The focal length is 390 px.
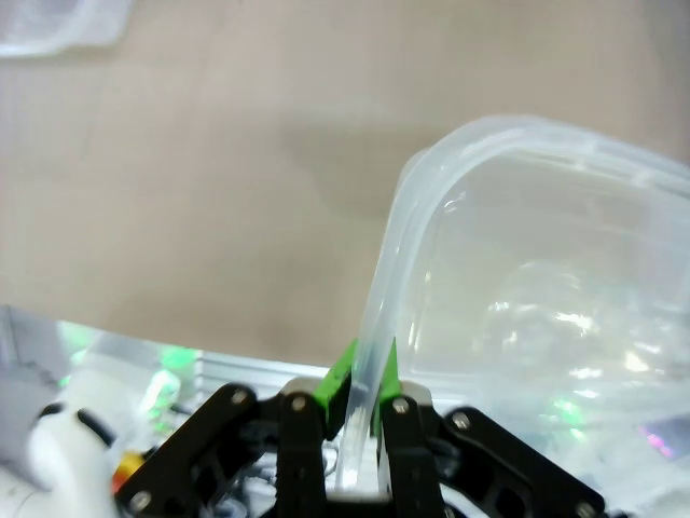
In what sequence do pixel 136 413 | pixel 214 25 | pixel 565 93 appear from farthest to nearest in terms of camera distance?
pixel 136 413 > pixel 565 93 > pixel 214 25

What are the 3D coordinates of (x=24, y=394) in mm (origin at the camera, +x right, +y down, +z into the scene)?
(-1555, 628, 1358)

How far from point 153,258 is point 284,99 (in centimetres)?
19.3

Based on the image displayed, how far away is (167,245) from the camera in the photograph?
34.5 cm

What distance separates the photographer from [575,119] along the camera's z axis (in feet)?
1.074

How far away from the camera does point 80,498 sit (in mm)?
280

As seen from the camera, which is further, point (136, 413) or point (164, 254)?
point (136, 413)

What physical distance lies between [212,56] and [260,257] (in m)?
0.188

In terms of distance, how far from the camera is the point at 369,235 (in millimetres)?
355

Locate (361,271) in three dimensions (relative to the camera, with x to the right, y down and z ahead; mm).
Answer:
(16, 6, 365)

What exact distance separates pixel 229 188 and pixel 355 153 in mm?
115

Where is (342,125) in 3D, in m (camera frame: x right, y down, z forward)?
(-0.002, -0.119, 0.321)

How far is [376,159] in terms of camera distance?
33.2 centimetres

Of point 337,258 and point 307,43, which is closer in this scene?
point 307,43

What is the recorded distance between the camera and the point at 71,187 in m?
0.317

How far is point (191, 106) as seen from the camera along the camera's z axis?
0.305 m

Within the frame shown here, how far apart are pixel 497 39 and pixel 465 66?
0.150ft

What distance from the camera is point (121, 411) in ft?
1.368

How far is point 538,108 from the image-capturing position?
1.061 ft

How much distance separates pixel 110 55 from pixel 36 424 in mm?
411

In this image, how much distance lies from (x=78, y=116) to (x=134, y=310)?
0.676 feet

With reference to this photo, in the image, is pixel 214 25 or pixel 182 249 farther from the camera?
pixel 182 249

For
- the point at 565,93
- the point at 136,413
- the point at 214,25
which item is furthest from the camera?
the point at 136,413
